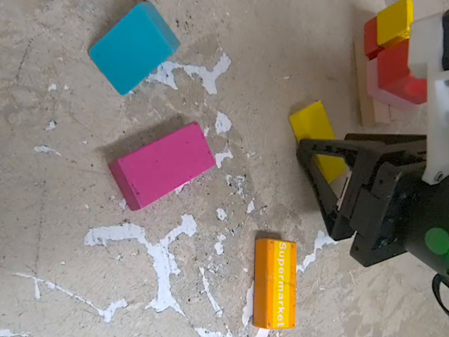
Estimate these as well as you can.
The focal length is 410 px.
length estimate for the pink block near x=173, y=160: 6.1 cm
foreground pick, the yellow bar near x=273, y=251 vs the pink block near x=173, y=160: the pink block
the teal block near x=141, y=43 to the yellow bar near x=273, y=251 dist: 15.0 cm
